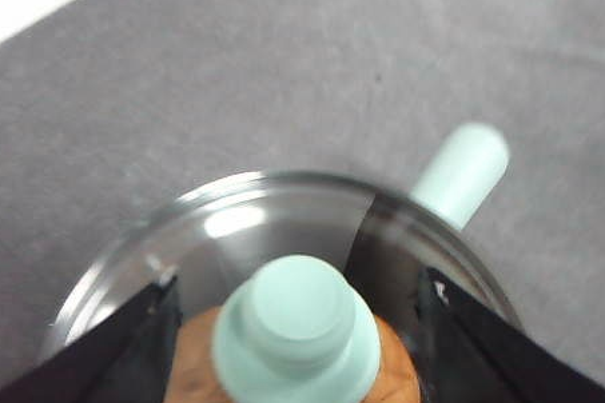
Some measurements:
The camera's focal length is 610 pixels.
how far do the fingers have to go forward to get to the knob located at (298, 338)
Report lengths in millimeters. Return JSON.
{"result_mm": 29}
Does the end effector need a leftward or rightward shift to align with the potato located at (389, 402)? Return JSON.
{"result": "right"}
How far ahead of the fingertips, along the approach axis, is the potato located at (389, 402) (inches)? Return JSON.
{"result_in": 1.8}
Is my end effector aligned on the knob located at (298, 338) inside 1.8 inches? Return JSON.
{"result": true}
